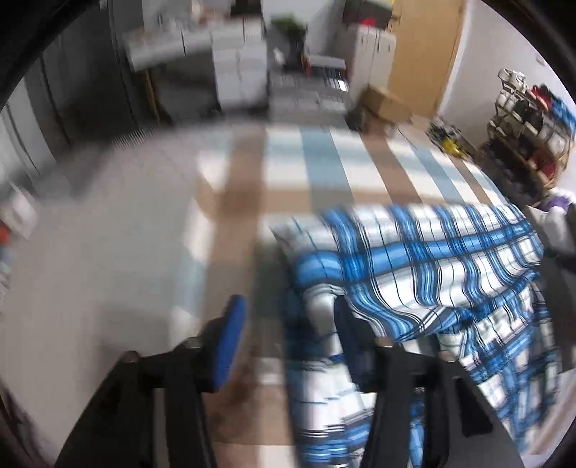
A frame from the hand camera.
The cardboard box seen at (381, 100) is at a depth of 1027 millimeters.
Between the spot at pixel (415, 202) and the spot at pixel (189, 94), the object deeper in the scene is the spot at pixel (189, 94).
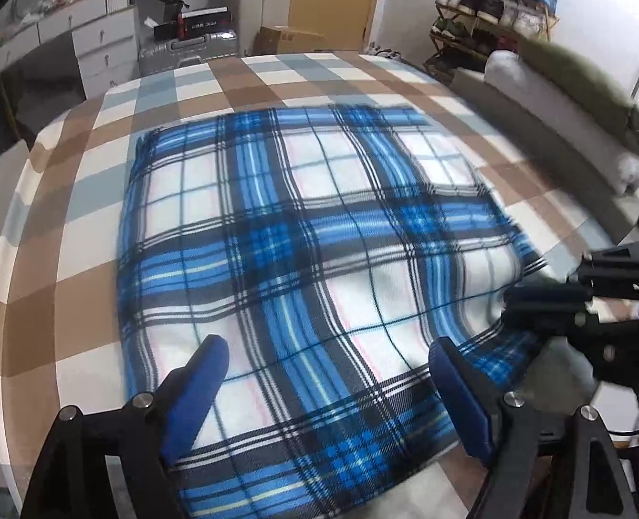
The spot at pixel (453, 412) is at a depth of 83 millimeters.
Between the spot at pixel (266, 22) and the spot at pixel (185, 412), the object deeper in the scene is the spot at pixel (266, 22).
